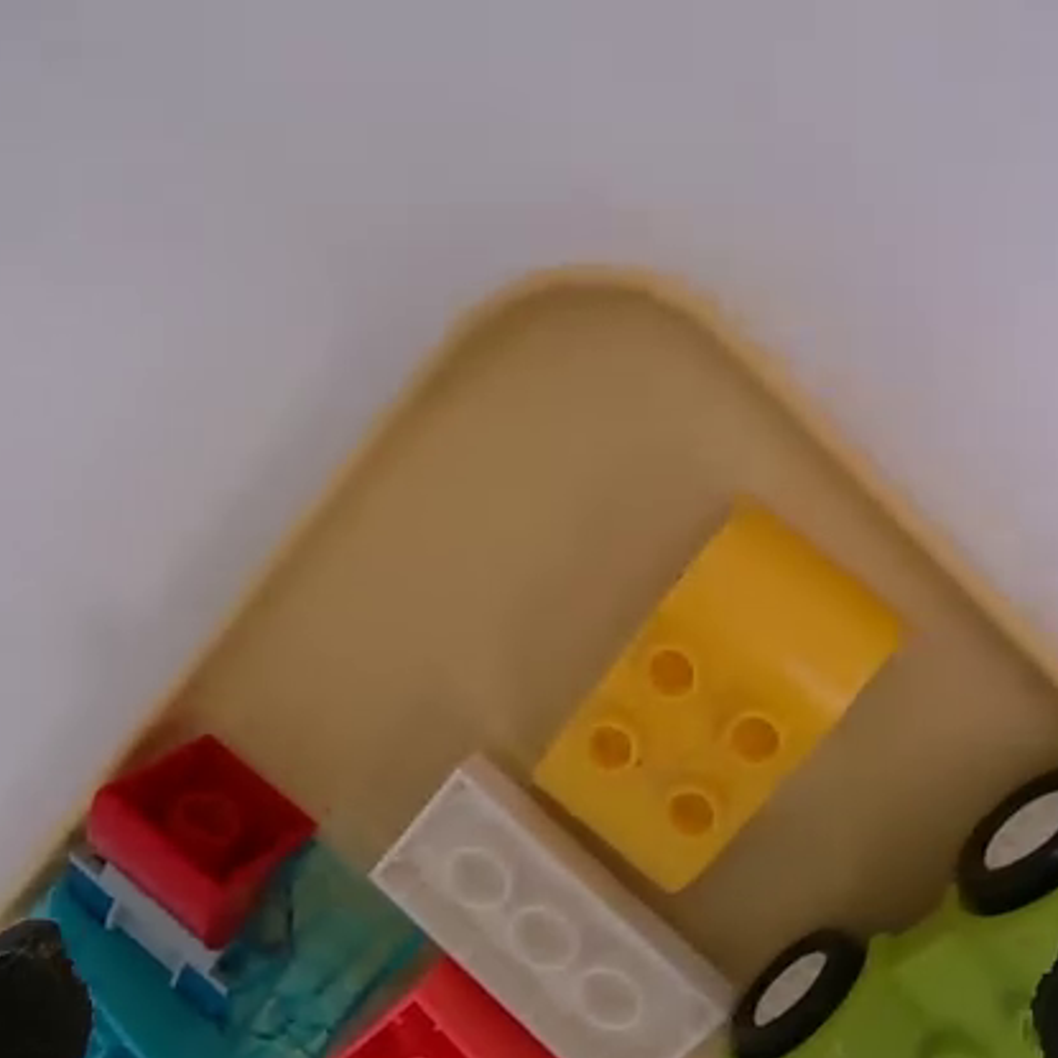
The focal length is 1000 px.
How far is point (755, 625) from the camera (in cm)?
14.9
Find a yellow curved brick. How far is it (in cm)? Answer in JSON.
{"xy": [722, 694], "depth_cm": 15.0}
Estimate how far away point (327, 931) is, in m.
0.20
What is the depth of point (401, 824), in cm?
20.2
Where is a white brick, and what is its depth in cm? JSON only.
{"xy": [551, 929], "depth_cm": 17.9}
